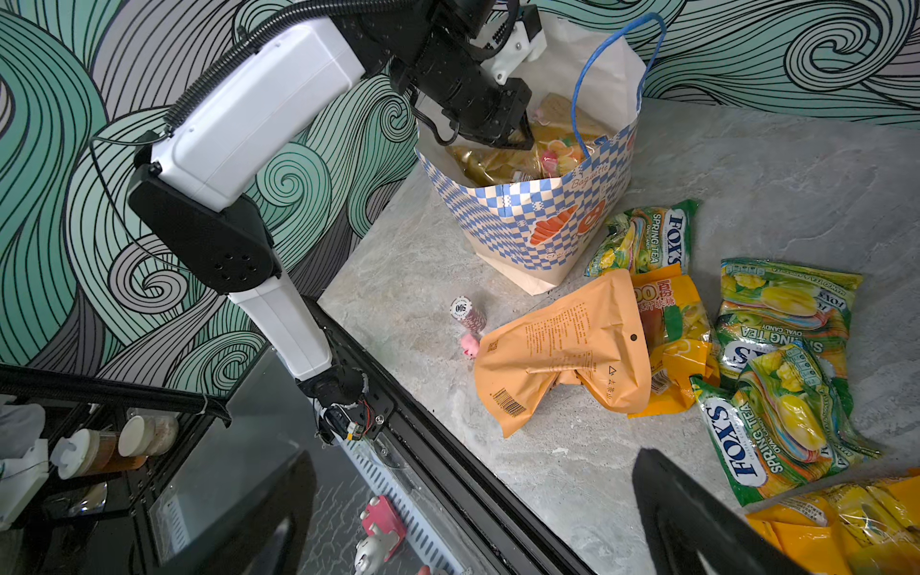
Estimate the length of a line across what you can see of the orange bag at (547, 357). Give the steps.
Actual size: about 23.3 cm
Edges: (474, 373), (643, 337)
Apparent size = sqrt((643 - 474)^2 + (373 - 337)^2) = 173 px
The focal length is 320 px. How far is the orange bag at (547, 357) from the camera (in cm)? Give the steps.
Depth = focal length * actual size / apparent size = 320 * 23.3 / 173 = 43.1 cm
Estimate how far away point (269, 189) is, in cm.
66.9
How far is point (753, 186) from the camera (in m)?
0.502
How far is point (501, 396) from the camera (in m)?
0.450
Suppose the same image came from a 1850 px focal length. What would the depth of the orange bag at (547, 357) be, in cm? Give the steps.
Depth = focal length * actual size / apparent size = 1850 * 23.3 / 173 = 249.2 cm
